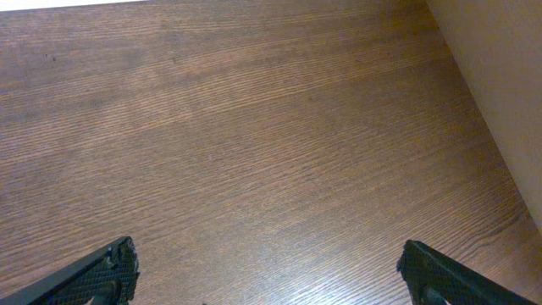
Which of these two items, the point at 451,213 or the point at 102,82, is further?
the point at 451,213

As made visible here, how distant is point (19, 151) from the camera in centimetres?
23.9

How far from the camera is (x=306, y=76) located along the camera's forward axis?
0.35 metres

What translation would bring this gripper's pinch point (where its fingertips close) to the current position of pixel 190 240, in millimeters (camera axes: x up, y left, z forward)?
(-50, 74, 166)

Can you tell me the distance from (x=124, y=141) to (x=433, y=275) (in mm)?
271

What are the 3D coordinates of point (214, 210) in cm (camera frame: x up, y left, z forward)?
(-5.9, 5.4, 27.4)

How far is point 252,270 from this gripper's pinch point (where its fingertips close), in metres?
0.19

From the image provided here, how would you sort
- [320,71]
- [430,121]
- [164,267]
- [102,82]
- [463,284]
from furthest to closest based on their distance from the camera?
1. [430,121]
2. [320,71]
3. [102,82]
4. [164,267]
5. [463,284]

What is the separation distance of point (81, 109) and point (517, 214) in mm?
578

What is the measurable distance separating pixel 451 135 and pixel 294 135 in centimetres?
25.3

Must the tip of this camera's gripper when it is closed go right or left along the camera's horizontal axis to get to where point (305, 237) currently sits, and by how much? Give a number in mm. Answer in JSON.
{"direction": "right", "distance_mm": 40}

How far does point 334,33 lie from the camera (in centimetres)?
38.8

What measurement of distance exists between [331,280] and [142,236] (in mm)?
195

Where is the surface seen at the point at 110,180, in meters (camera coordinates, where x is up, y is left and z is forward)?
(-0.027, 0.147, 0.254)

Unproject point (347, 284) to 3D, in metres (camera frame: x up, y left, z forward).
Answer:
(-0.143, -0.085, 0.294)

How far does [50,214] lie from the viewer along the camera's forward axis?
0.767ft

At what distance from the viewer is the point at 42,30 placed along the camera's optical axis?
272 millimetres

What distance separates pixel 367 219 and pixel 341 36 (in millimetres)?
253

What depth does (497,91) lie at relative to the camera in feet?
1.35

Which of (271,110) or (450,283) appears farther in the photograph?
(271,110)

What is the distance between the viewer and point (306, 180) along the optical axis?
1.027 ft

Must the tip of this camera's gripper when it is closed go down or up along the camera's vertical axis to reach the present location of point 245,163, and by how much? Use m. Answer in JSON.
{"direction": "up", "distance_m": 0.022}

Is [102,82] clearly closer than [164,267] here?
No

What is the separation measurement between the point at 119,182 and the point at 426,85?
1.419 feet

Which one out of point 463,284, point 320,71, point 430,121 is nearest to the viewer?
point 463,284

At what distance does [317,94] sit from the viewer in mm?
350

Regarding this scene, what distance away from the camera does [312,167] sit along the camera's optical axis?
1.048 ft
